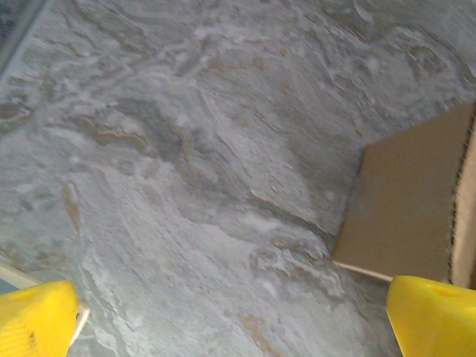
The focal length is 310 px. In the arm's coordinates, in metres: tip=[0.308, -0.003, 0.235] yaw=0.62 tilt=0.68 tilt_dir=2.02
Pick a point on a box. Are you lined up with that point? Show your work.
Box: at (409, 224)
Going straight down, the gripper lands at: (199, 263)
Gap right in the image ~ 0.148 m
Gap up in the image ~ 0.031 m
Image right, in the arm's axes = (cos(yaw), sin(yaw)) = (cos(0.62), sin(0.62)) = (0.814, 0.581)
Image up, in the arm's axes = (-sin(yaw), cos(yaw)) = (-0.581, 0.814)
Move = gap right * image right + gap up * image up = 0.148 * (0.814, 0.581) + 0.031 * (-0.581, 0.814) = (0.102, 0.111) m
Target = tip + move = (0.308, -0.003) + (0.102, 0.111) = (0.410, 0.108) m
Length of the move = sqrt(0.102**2 + 0.111**2) = 0.151 m
Lined up (within 0.02 m)? 0.151 >= 0.02, so no
